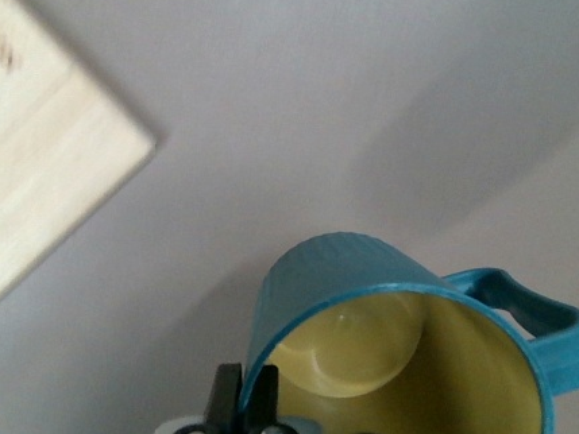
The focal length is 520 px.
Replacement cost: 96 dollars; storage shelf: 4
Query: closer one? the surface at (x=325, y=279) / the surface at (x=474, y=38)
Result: The surface at (x=325, y=279)
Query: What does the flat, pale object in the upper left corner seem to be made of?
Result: It seems to be made of light-coloured wood.
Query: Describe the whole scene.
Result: A blue mug with a yellow inside is held at its rim by dark gripper fingers at the bottom of the view. Behind it is a plain greyish surface with soft shadows. The corner of a pale wooden board shows at the upper left.
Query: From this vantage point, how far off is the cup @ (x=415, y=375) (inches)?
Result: Around 8.5 in
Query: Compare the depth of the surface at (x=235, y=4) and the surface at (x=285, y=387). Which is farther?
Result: The surface at (x=235, y=4)
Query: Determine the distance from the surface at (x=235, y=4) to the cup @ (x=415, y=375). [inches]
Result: Around 8.8 in
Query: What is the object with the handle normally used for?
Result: Holding drinks
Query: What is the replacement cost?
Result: The replacement cost is 96 dollars.
